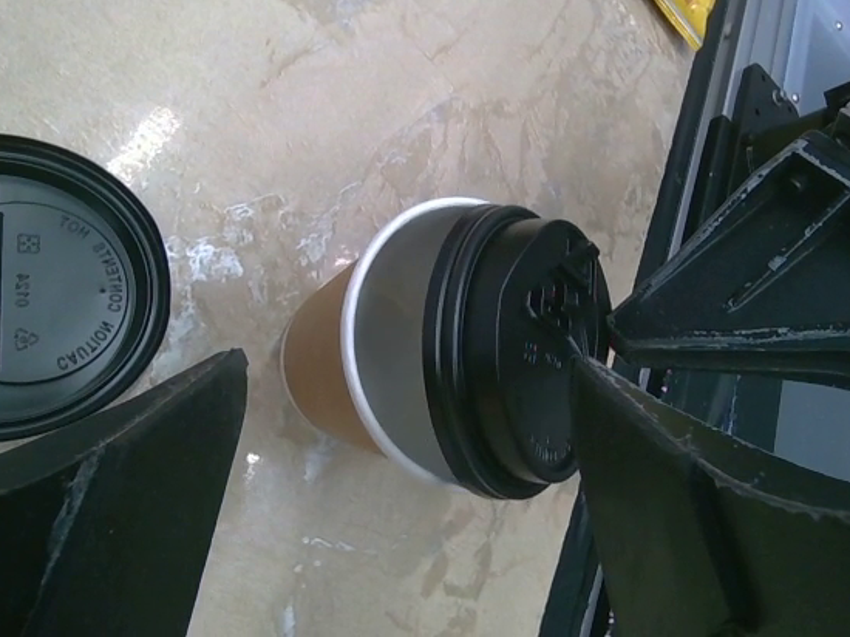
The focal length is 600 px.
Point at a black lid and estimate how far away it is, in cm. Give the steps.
Pixel: (518, 303)
Edges: (509, 496), (520, 209)
Size in pixels = sqrt((520 - 509)**2 + (496 - 209)**2) = 287 px
Real size ~ 7.9 cm
Distance = focal length * real size / size in pixels = 600 * 7.9 / 287 = 16.5 cm
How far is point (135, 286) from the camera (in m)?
0.209
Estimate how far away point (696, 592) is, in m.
0.080
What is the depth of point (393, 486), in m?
0.254
